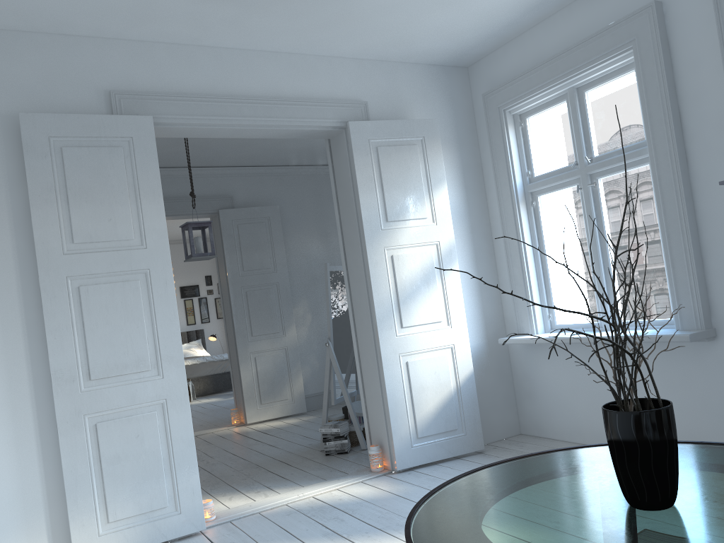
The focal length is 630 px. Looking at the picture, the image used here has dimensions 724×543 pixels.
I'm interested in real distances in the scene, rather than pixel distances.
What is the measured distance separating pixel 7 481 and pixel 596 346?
2.88 m

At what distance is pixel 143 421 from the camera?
336 cm

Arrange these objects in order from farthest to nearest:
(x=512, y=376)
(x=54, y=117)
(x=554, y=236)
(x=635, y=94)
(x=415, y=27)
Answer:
(x=512, y=376) > (x=554, y=236) > (x=415, y=27) > (x=635, y=94) > (x=54, y=117)

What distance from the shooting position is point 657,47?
133 inches

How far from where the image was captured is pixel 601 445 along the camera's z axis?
2.32 meters

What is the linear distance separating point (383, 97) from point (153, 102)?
1588mm

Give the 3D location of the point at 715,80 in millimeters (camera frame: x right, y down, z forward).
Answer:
(1802, -1029, 3192)

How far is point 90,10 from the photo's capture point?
10.5 feet

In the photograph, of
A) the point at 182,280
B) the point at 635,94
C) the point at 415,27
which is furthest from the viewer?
the point at 182,280

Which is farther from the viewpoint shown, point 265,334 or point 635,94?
point 265,334

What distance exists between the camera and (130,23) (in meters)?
3.40

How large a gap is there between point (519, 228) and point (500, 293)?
0.58 meters

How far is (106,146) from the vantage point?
11.2 feet

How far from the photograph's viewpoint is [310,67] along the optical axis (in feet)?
13.6

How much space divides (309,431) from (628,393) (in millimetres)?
4549

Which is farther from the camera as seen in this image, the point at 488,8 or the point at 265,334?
the point at 265,334

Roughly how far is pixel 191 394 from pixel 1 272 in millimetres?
6589

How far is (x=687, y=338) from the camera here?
322 centimetres

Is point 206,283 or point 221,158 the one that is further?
point 206,283

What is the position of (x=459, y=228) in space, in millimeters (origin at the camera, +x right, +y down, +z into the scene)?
(721, -405, 4617)

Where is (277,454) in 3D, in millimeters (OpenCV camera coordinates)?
(-692, 1408, 5133)

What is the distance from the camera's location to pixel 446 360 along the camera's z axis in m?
4.28

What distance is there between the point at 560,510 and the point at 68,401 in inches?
98.6
